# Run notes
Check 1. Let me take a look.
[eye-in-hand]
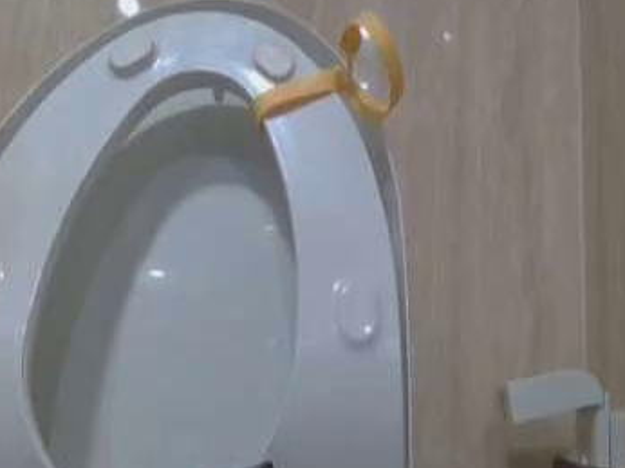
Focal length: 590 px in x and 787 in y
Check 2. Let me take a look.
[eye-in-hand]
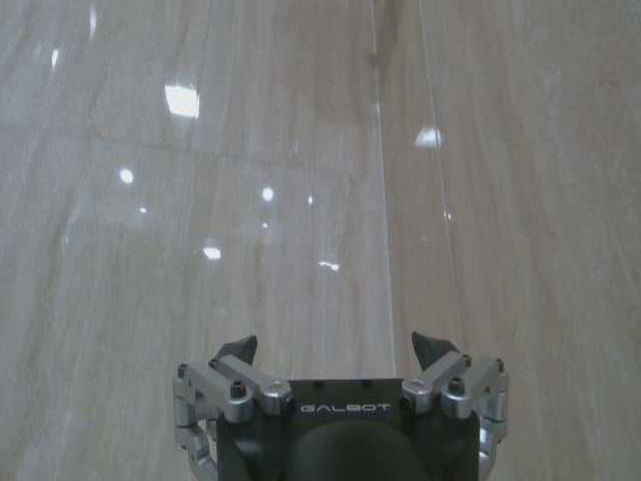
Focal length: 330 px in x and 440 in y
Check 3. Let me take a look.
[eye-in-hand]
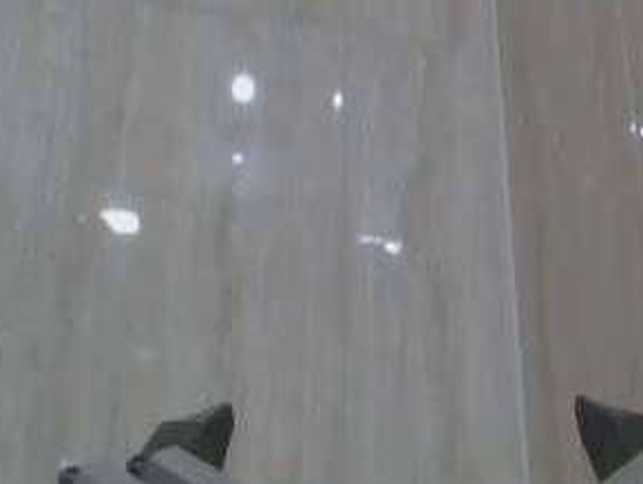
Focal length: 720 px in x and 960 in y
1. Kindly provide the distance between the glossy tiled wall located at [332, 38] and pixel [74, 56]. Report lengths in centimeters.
Approximately 27.3 cm.
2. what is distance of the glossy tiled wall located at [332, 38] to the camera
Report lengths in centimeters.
Approximately 80.4 cm.
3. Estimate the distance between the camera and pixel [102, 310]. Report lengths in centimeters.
Approximately 69.0 cm.
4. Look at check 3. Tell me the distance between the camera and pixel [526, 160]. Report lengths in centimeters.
Approximately 75.0 cm.
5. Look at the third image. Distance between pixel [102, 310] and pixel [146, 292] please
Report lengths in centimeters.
Approximately 4.1 cm.
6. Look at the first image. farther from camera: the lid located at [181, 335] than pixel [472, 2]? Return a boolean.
False
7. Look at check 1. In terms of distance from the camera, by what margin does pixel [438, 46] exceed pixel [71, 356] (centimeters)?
Approximately 39.3 cm.
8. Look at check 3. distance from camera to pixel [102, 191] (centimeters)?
Approximately 72.3 cm.
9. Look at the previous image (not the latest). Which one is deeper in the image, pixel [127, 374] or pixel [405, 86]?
Pixel [405, 86].
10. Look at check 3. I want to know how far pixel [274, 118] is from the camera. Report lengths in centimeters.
Approximately 76.9 cm.
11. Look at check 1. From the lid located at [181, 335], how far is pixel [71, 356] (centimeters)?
Approximately 8.7 cm.
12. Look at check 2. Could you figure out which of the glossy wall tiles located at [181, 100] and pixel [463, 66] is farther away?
The glossy wall tiles located at [181, 100].
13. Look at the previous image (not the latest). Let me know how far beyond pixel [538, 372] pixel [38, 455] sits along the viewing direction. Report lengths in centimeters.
Approximately 17.1 cm.
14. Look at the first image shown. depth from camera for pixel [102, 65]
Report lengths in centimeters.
Approximately 57.1 cm.
